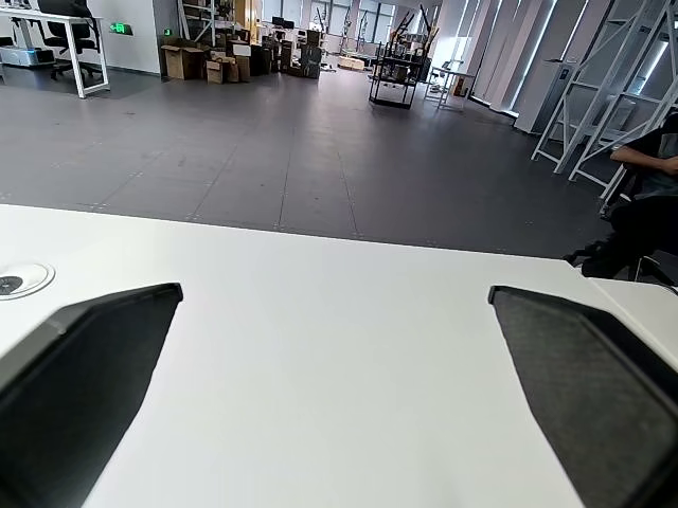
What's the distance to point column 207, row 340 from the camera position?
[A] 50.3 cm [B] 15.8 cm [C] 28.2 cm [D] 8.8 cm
C
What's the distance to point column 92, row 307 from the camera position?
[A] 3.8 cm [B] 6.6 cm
B
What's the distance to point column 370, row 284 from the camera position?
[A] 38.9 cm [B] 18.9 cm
A
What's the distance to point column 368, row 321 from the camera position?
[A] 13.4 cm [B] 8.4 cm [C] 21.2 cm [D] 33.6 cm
D
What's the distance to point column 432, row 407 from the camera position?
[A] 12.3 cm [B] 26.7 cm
B
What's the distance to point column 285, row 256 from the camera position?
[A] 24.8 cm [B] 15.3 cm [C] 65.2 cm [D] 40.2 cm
D
